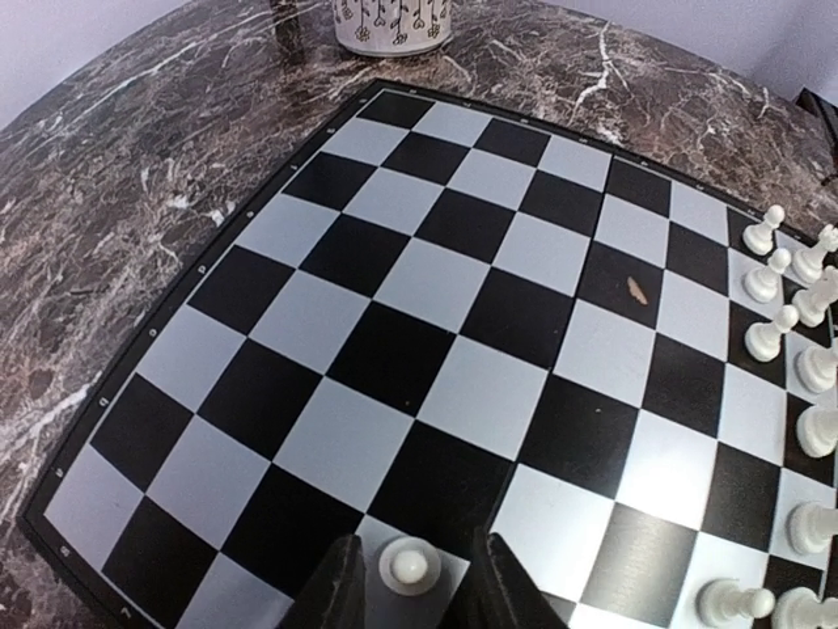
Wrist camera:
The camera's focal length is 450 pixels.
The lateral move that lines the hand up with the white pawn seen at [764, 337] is 0.13m right.
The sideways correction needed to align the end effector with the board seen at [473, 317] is 0.02m right.
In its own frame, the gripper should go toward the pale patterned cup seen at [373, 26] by 0.03m left and 0.16m up.
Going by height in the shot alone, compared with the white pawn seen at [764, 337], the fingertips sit lower.
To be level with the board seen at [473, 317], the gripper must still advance 0.07m.
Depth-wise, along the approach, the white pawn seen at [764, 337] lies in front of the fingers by 0.06m.
